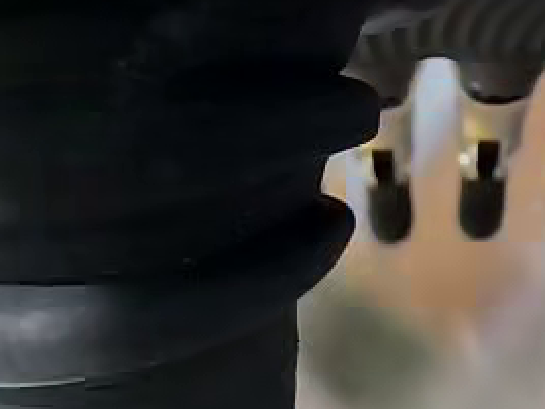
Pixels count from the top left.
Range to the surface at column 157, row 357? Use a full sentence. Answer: Along the camera's viewing axis, the surface at column 157, row 357 is 2.0 inches out.
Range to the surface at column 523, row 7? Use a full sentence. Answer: Along the camera's viewing axis, the surface at column 523, row 7 is 3.2 inches out.
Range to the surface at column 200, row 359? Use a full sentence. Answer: Along the camera's viewing axis, the surface at column 200, row 359 is 2.2 inches out.
